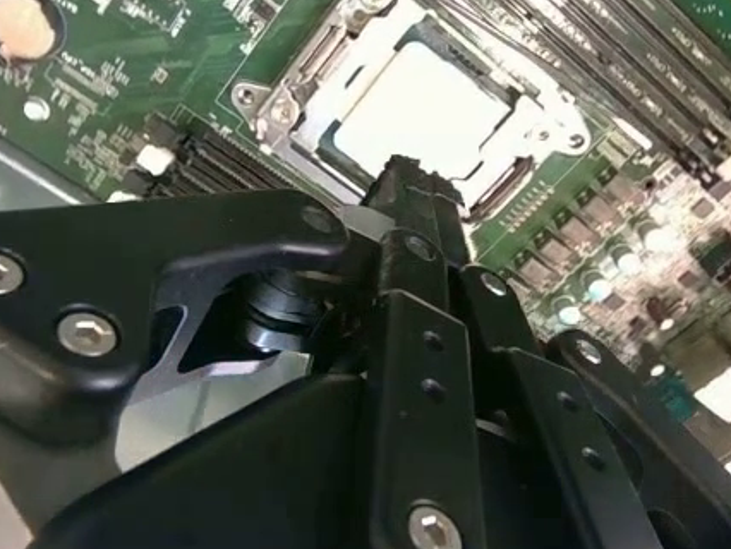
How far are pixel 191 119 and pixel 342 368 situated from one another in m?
0.148

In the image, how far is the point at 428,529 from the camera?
0.064 meters

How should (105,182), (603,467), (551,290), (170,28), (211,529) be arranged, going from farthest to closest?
(551,290)
(105,182)
(170,28)
(603,467)
(211,529)

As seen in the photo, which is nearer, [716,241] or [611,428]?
[611,428]

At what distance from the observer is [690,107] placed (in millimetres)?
214

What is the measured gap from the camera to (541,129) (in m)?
0.216

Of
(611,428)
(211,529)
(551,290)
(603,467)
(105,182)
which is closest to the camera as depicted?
(211,529)

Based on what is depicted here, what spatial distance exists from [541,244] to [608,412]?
0.137 metres

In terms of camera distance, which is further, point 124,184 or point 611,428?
point 124,184

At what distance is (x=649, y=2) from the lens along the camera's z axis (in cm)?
19.9

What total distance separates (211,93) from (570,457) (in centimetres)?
17.3

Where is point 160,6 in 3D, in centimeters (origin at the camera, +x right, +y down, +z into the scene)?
(-6.2, -8.2, 20.2)

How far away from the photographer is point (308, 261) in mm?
105

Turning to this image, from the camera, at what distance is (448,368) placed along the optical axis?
0.089 meters

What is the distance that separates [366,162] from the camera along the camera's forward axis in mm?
220

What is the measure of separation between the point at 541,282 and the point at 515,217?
0.092 feet

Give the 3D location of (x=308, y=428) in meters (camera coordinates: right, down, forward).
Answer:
(-0.006, 0.017, 0.078)

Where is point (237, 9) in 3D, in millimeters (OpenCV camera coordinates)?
(-39, -80, 203)

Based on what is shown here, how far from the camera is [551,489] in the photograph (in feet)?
0.261

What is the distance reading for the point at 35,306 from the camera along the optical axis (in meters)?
0.070

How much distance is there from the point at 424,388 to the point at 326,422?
0.013m

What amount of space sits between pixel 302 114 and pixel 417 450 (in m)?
0.159

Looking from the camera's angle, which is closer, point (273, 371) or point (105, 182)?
point (273, 371)
